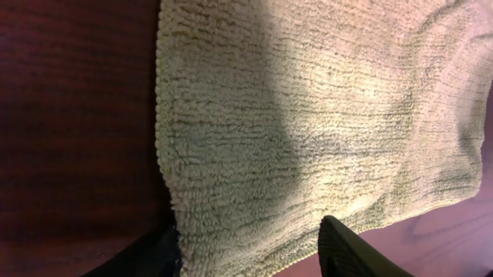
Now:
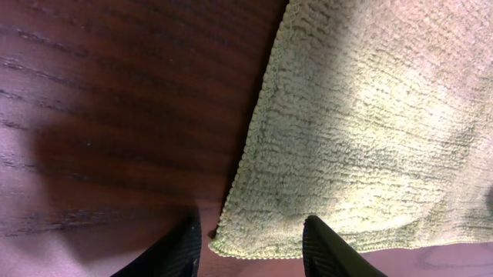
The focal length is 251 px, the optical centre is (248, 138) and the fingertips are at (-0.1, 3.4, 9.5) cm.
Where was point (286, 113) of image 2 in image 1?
[194, 122]
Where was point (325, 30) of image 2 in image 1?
[208, 30]
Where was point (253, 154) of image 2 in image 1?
[168, 173]
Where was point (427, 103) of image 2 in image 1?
[354, 80]
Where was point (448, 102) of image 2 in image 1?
[377, 75]
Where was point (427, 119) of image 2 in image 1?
[361, 96]
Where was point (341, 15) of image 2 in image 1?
[221, 11]
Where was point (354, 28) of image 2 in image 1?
[243, 21]
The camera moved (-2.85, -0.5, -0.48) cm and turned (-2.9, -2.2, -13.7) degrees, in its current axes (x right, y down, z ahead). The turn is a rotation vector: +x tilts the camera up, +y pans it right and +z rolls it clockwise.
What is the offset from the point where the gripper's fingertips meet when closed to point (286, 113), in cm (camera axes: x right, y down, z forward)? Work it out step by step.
Same point in image 1: (194, 122)
Lens distortion: small
With the camera's turn undone = (194, 122) rotated by (2.9, 2.2, 13.7) degrees = (210, 98)
Shift in x = 210 − 286 = -76 px
Pixels from centre = 210 − 248 = -38 px
Depth = (focal length × move right − pixels from centre × move ahead) / shift = (251 × (-2.85) − (-38) × (-0.48)) / (-76) = (-715.35 − 18.24) / (-76) = -733.59 / (-76) = 9.7 cm
Right of the camera = (x − centre x) × depth / focal length = (286 − 248) × 9.7 / 251 = 1.5 cm
Down from the camera = (y − centre y) × depth / focal length = (113 − 138) × 9.7 / 251 = -1.0 cm
From the fingertips = (right, down, depth) − fingertips = (1.5, -1.0, 9.7) − (-0.1, 3.4, 9.5) = (1.6, -4.4, 0.2) cm
Would the fingertips close on that exact spot? no
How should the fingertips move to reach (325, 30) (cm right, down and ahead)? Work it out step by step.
Same point in image 1: (208, 30)
Lens distortion: small
With the camera's turn undone = (208, 30) rotated by (2.9, 2.2, 13.7) degrees = (246, 10)
Shift in x = 246 − 325 = -79 px
Pixels from centre = 246 − 248 = -2 px
Depth = (focal length × move right − pixels from centre × move ahead) / shift = (251 × (-2.85) − (-2) × (-0.48)) / (-79) = (-715.35 − 0.96) / (-79) = -716.31 / (-79) = 9.1 cm
Right of the camera = (x − centre x) × depth / focal length = (325 − 248) × 9.1 / 251 = 2.8 cm
Down from the camera = (y − centre y) × depth / focal length = (30 − 138) × 9.1 / 251 = -3.9 cm
From the fingertips = (right, down, depth) − fingertips = (2.8, -3.9, 9.1) − (-0.1, 3.4, 9.5) = (2.9, -7.3, -0.4) cm
Would the fingertips close on that exact spot? no
